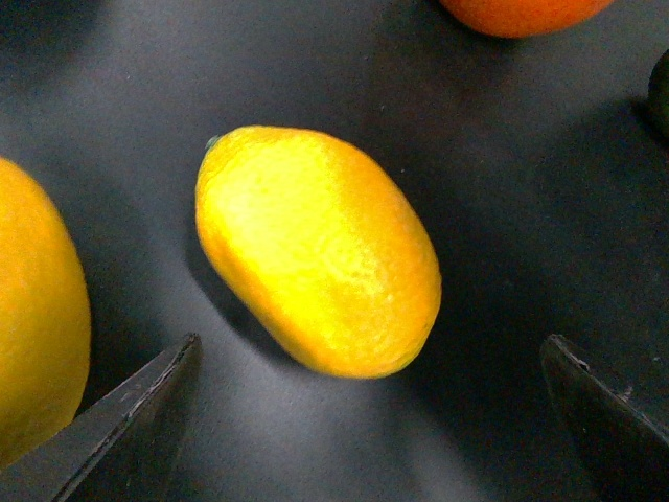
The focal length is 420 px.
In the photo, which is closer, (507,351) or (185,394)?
(185,394)

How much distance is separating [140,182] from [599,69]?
0.660 feet

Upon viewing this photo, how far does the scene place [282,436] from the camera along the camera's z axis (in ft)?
0.408

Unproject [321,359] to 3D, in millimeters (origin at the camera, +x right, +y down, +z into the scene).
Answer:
(-3, 25, 100)

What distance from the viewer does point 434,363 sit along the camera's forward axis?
14.1 centimetres

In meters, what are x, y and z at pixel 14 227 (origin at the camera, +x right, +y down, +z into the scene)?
(-0.066, -0.006, 0.084)

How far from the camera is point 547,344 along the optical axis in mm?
102

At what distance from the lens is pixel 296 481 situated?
122 millimetres

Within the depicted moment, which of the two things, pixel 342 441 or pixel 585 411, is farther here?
pixel 342 441

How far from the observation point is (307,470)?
0.405ft

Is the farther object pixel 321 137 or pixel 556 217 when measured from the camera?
pixel 556 217

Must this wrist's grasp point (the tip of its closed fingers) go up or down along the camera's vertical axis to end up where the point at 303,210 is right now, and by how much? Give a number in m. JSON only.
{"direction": "up", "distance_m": 0.033}

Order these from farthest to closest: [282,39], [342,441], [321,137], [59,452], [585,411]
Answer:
1. [282,39]
2. [342,441]
3. [321,137]
4. [585,411]
5. [59,452]

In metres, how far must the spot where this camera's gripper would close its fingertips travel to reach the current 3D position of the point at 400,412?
0.046

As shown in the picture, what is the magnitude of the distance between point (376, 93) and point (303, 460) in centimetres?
13.2

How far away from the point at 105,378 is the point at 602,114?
219 millimetres

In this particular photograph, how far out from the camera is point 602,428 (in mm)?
80

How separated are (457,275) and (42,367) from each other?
0.125 m

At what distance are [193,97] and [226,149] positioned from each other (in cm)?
5.1

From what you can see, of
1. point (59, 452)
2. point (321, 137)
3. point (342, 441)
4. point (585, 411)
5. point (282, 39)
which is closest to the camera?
point (59, 452)

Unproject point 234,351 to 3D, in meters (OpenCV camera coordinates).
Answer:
(-0.031, 0.029, 0.127)

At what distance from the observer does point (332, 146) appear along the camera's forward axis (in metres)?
0.105

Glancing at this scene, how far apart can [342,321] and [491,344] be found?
0.254ft

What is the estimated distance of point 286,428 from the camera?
0.411 ft

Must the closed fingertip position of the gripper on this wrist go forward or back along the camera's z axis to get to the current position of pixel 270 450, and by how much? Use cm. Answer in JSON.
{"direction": "forward", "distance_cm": 2.2}

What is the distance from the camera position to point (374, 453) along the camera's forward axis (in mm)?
129

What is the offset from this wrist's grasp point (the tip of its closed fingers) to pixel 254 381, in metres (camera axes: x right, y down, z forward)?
(-0.032, 0.016, 0.026)
